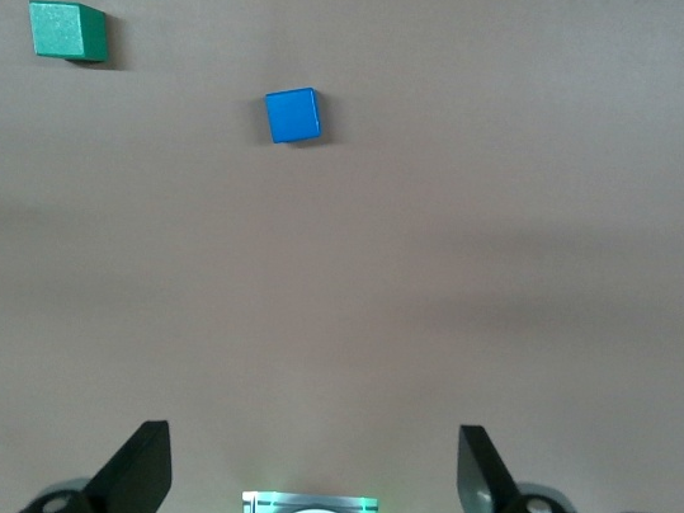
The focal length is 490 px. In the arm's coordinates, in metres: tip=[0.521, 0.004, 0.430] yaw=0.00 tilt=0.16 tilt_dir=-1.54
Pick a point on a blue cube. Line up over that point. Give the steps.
Blue cube: at (293, 118)
Going straight down, the gripper lands at: (336, 208)
Error right in the picture ≈ -0.041 m
Error up in the picture ≈ 0.102 m
Picture right, in the arm's axes = (cos(yaw), sin(yaw)) = (cos(0.00), sin(0.00)) = (1.000, 0.000)
Picture up, in the arm's axes = (-sin(yaw), cos(yaw)) = (0.000, 1.000)
Move = error right × picture right + error up × picture up = -0.041 × (1.000, 0.000) + 0.102 × (0.000, 1.000) = (-0.041, 0.102) m
Target = tip + move = (0.521, 0.004) + (-0.041, 0.102) = (0.480, 0.106) m
Distance to move = √((-0.041)² + 0.102²) = 0.110 m
Already lined up (within 0.02 m)? 0.110 ≥ 0.02, so no
